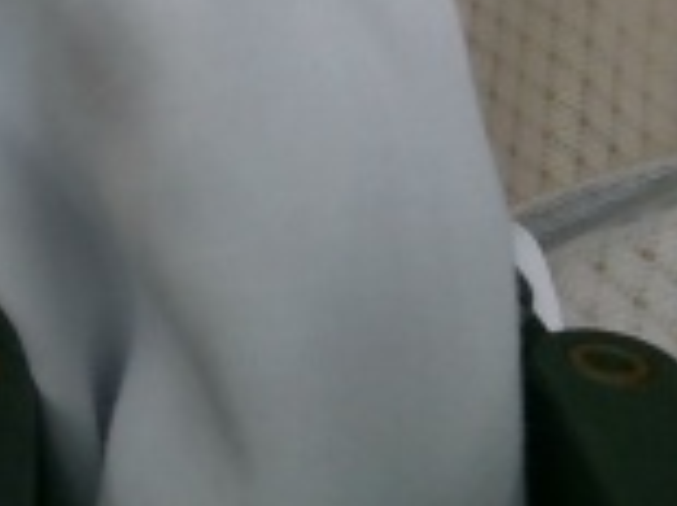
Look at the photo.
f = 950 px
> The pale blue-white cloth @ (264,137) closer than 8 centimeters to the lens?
yes
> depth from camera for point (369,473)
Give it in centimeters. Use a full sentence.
The z-distance from the camera to point (369,473) is 7 centimeters.
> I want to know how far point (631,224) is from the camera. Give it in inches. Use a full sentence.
The camera is separated from point (631,224) by 8 inches.
